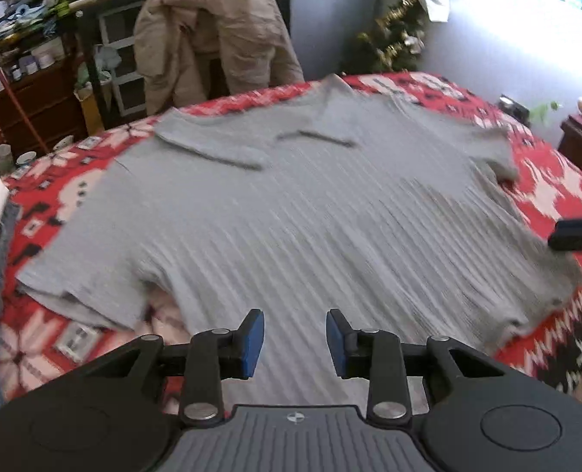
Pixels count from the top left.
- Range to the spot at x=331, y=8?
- 131.1 cm
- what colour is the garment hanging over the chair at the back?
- it's beige.
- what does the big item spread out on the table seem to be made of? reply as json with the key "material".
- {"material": "fabric"}
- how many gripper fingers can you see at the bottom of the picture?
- two fingers
